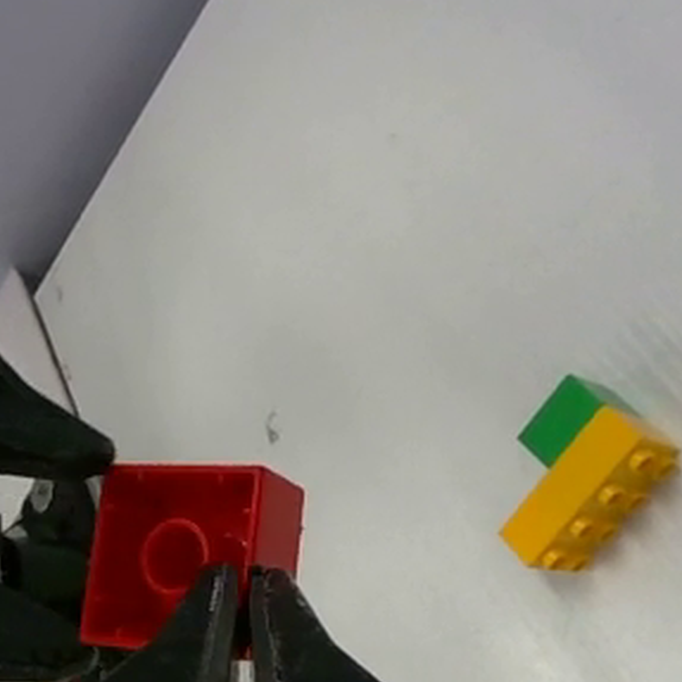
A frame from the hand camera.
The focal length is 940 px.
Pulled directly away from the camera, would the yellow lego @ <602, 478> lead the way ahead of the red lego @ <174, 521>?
yes
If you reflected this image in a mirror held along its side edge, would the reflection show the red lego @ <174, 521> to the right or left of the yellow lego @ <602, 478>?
right
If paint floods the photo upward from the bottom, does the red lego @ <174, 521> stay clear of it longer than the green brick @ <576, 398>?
no
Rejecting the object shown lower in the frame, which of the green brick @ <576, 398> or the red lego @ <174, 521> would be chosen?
the green brick
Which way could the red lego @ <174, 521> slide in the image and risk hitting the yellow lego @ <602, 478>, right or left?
right
